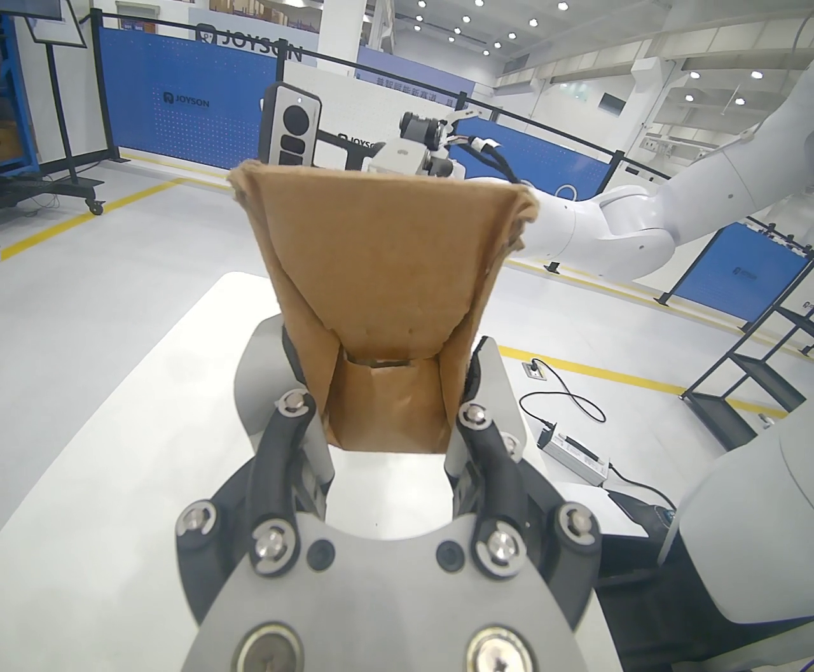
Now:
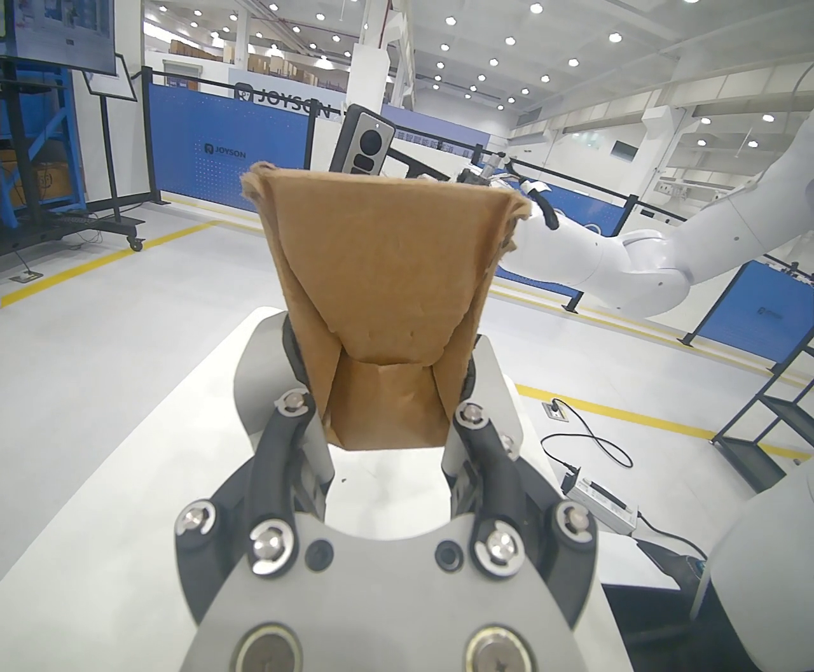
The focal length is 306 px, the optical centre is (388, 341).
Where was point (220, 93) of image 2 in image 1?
[180, 35]
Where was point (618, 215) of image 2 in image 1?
[603, 171]
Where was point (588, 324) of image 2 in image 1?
[569, 284]
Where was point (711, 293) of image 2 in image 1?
[690, 254]
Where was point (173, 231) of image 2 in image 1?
[135, 191]
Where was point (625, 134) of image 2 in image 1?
[613, 86]
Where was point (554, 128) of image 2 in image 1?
[541, 77]
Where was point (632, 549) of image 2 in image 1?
[603, 499]
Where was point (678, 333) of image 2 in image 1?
[655, 292]
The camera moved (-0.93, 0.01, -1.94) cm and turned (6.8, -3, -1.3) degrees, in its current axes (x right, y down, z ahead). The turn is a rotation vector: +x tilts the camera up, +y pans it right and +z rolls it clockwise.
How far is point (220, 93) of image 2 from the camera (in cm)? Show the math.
Same point in image 1: (180, 35)
Lens distortion: too large to triangulate
Estimated depth ~ 257.8 cm
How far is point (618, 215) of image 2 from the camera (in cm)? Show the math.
Same point in image 1: (603, 171)
Lens distortion: too large to triangulate
Estimated depth ~ 260.7 cm
